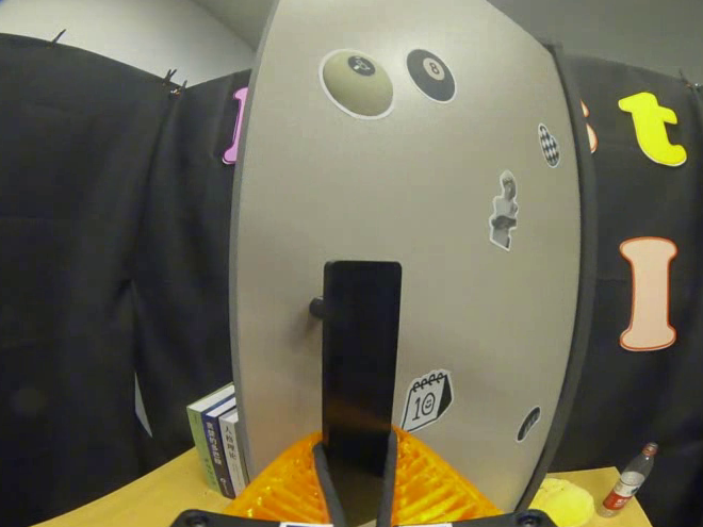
Prompt: i need the depth for point 85,291
(in meters) Roughly is fine.
Response: 0.76 metres.

Prompt: i need the depth for the small plastic bottle at 626,481
(in meters) Roughly is fine.
Response: 0.35 metres.

Prompt: i need the depth for point 218,418
(in meters) Roughly is fine.
Response: 0.51 metres.

Prompt: i need the depth for point 612,211
(in meters) Roughly is fine.
Response: 0.59 metres.

Prompt: i need the depth for point 357,389
(in meters) Roughly is fine.
Response: 0.12 metres.

Prompt: i need the depth for point 612,445
(in meters) Roughly is fine.
Response: 0.53 metres.

Prompt: From the camera, how far is point 74,249? (in meters) Roughly is fine.
Response: 0.75 metres.

